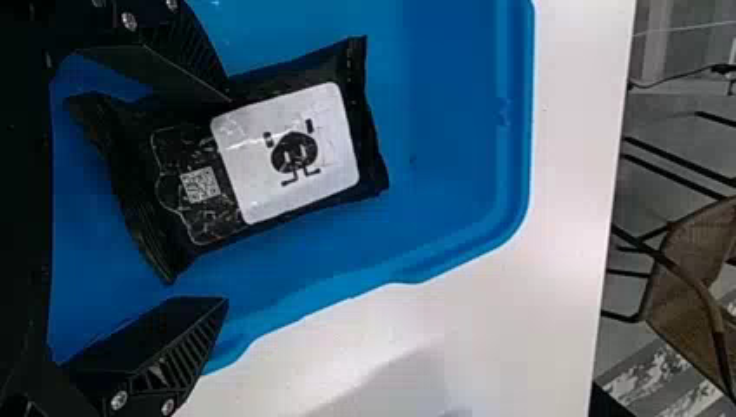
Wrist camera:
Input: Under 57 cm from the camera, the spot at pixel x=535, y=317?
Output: yes
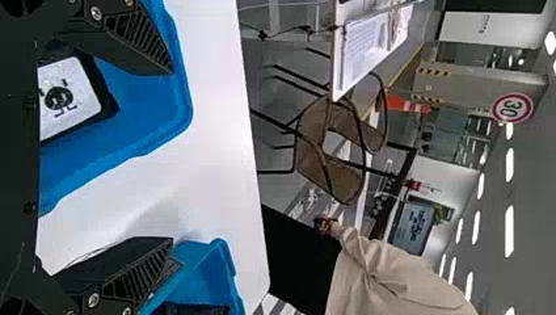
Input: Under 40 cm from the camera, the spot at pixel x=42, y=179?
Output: yes
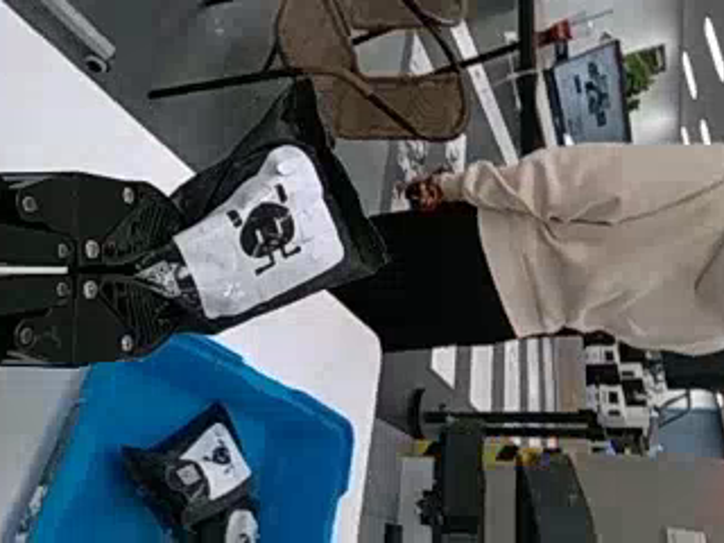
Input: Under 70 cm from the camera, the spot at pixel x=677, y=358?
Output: no
